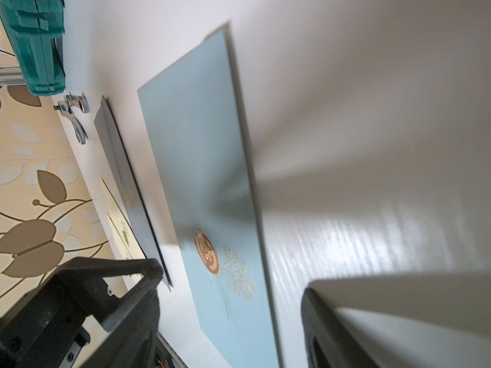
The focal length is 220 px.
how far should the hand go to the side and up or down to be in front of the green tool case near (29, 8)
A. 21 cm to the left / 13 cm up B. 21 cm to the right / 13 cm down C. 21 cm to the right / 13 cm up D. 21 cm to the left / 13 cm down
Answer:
A
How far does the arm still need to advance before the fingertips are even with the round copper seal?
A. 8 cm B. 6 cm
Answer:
B
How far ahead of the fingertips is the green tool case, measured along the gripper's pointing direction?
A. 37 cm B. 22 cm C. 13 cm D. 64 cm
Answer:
B
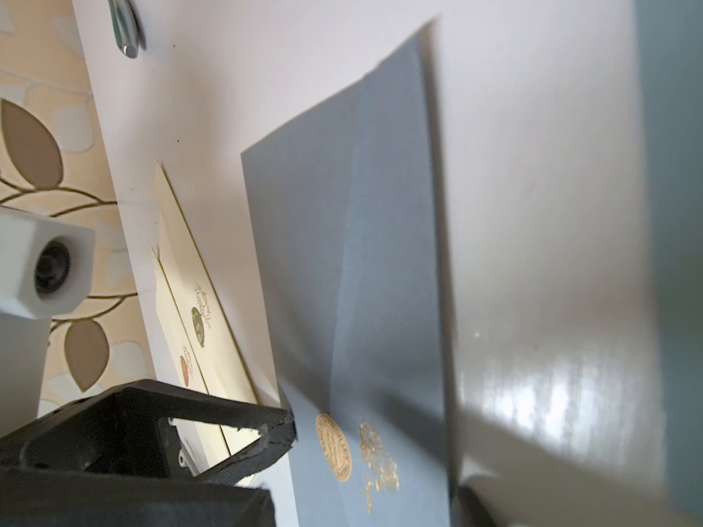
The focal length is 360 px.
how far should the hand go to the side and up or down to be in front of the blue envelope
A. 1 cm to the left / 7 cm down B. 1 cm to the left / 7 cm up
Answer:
B
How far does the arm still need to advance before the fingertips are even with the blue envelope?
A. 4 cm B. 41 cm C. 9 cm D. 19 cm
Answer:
A
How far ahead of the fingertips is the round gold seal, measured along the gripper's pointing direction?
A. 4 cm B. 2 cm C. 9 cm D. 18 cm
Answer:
A
